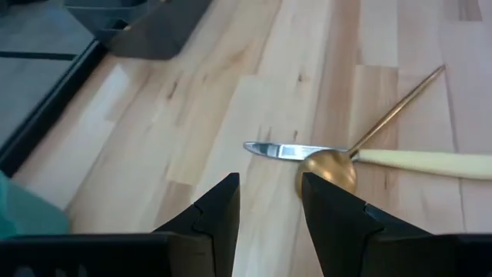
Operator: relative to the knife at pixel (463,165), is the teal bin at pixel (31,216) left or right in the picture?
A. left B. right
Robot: A. left
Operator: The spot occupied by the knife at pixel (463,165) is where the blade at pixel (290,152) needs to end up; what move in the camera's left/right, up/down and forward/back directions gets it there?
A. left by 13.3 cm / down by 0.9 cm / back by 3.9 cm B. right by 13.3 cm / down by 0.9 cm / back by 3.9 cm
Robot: B. right by 13.3 cm / down by 0.9 cm / back by 3.9 cm
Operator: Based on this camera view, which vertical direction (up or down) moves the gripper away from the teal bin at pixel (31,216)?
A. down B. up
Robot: B. up
